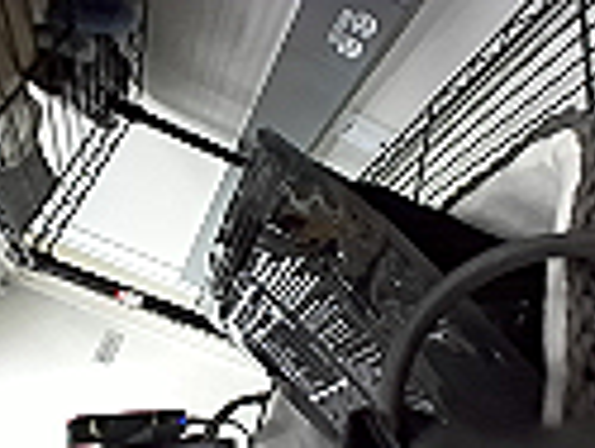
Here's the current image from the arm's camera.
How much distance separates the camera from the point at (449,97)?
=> Around 624 millimeters.
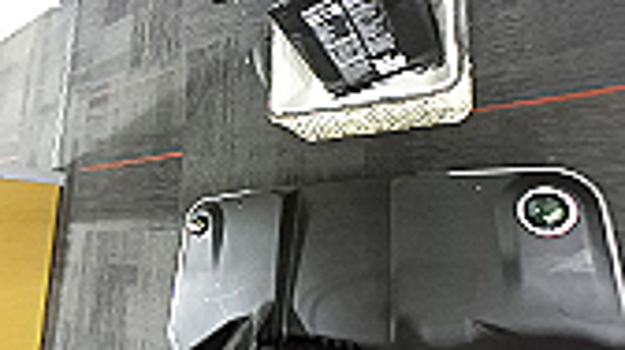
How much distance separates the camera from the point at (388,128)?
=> Around 728 millimeters.
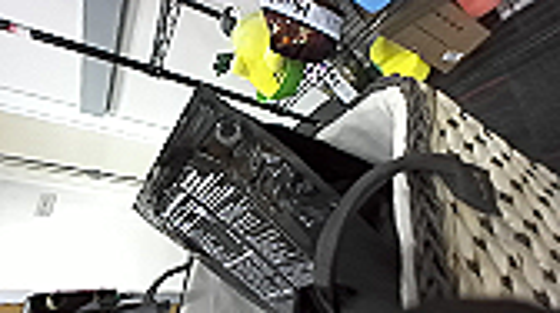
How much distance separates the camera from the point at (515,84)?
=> Around 906 millimeters.
